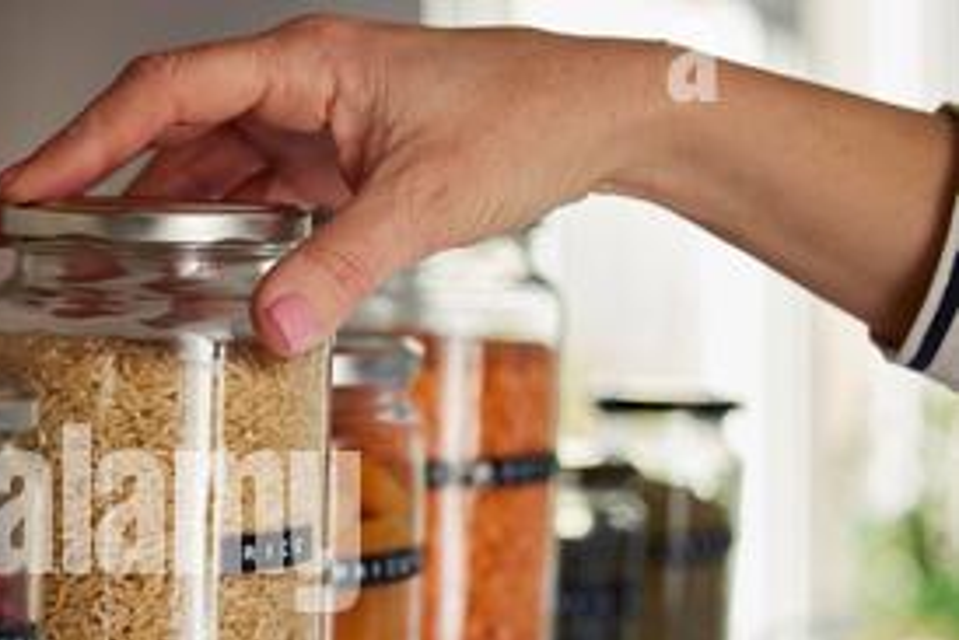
**From the image, estimate how long the metal jar lid at (159,222) really is.**
~8.2 centimetres

**Based on this photo, what's the distance between the metal jar lid at (159,222) and the jar of orange lentils at (484,498)?**
~23.8 centimetres

**How far away does the jar of orange lentils at (484,498) sit from the point where this was shot?**
~123.3 centimetres

